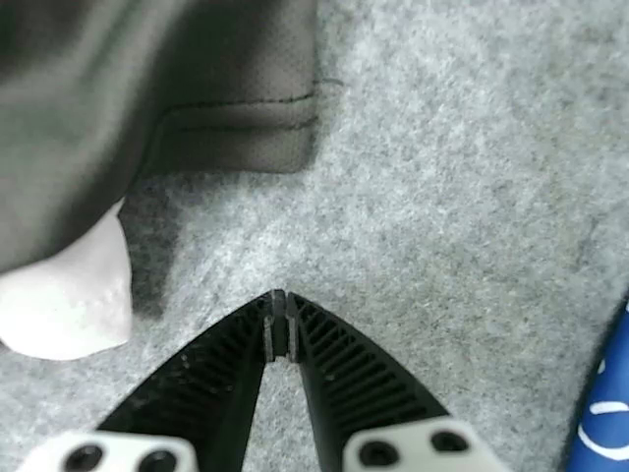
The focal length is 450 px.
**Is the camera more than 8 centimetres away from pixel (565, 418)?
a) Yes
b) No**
a)

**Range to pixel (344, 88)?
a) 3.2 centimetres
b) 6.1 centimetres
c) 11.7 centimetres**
c)

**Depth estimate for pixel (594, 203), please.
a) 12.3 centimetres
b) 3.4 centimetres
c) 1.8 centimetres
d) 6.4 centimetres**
a)

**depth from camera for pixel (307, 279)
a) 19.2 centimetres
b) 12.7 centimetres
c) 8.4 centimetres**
b)

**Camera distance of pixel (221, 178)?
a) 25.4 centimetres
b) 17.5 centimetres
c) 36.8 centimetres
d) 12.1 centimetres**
d)

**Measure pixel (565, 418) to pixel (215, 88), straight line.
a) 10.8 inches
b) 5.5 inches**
b)

